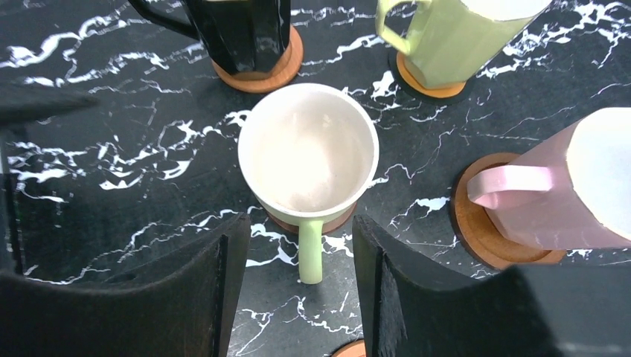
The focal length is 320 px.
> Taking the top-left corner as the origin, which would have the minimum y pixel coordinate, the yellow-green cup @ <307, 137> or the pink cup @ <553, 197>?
the yellow-green cup
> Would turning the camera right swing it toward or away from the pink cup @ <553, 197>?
toward
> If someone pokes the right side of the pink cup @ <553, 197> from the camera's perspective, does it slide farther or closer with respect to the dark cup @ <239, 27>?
closer
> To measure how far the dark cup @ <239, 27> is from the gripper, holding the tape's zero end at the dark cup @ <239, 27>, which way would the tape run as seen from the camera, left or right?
right
